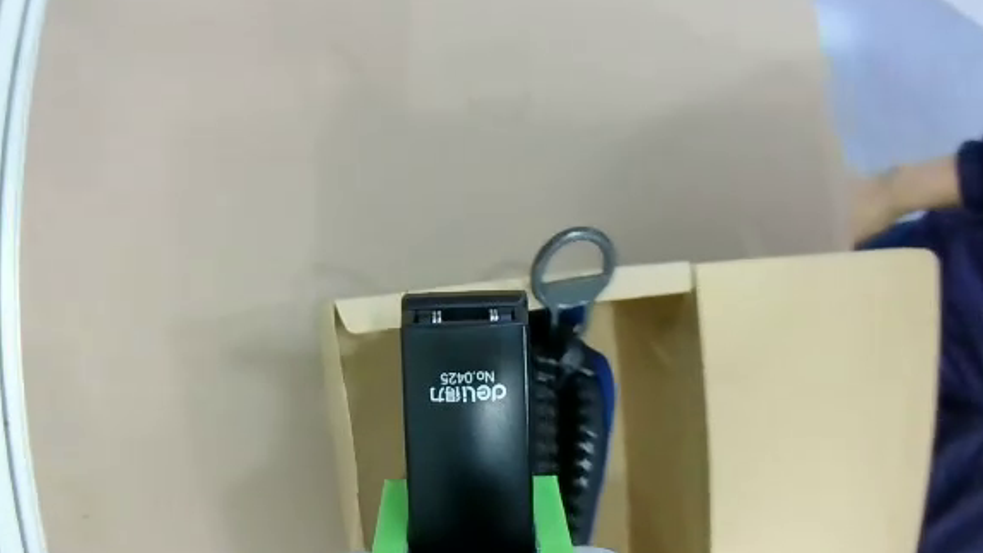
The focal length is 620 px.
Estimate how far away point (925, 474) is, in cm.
35.4
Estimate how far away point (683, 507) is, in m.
0.337
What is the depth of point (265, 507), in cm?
32.9
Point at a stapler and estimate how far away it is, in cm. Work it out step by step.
Position in the image: (467, 433)
Endpoints: (407, 509), (533, 506)
Size in the image = sqrt((533 - 407)^2 + (509 - 506)^2) = 126 px
Actual size ≈ 2.6 cm
Distance from the camera = focal length * actual size / size in the image = 620 * 2.6 / 126 = 12.8 cm
